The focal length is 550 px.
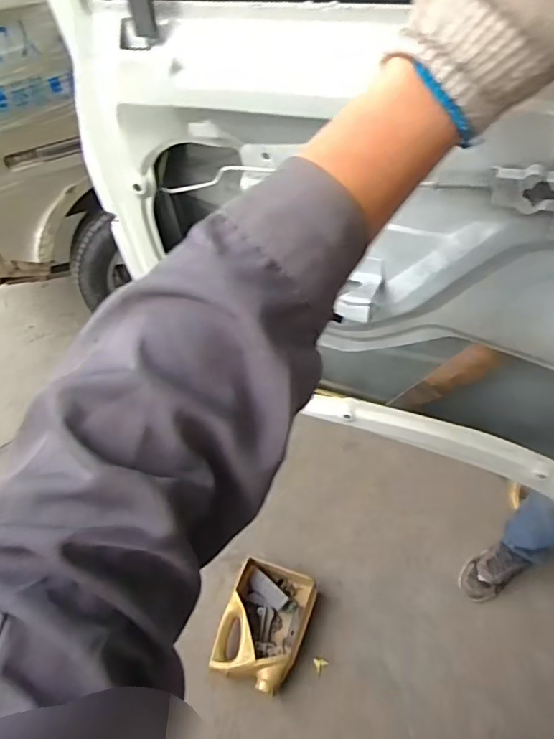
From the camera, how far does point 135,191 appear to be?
54.6cm

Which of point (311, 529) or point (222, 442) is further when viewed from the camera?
point (311, 529)

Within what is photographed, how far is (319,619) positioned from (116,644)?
1.386 metres

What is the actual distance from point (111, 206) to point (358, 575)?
125.5 centimetres

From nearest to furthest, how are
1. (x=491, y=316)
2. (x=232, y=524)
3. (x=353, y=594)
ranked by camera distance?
(x=232, y=524), (x=491, y=316), (x=353, y=594)

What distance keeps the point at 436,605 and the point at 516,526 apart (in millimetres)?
297

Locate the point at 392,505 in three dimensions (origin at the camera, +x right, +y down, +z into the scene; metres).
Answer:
(0.334, 0.394, 1.581)

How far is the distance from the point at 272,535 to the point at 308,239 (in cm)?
142.9

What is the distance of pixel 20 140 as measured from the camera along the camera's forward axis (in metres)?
1.582

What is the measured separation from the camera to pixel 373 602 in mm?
1468

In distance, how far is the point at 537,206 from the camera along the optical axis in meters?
0.375

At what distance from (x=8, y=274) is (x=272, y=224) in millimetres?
1858

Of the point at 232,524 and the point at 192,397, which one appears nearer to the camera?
the point at 192,397

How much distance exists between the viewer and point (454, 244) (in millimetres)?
437

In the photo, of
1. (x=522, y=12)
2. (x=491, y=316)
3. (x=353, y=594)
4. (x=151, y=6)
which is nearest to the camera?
(x=522, y=12)

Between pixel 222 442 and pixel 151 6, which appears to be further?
pixel 151 6

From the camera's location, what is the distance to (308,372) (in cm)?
26.6

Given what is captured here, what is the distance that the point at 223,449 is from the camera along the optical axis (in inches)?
9.76

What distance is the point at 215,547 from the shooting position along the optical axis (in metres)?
0.285

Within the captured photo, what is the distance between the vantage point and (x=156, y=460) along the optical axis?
23.2 cm

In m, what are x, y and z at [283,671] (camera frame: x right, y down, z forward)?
(0.015, 0.750, 1.351)

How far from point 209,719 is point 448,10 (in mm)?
1494

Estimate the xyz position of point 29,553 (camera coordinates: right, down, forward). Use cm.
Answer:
(-9.1, 6.7, 20.0)
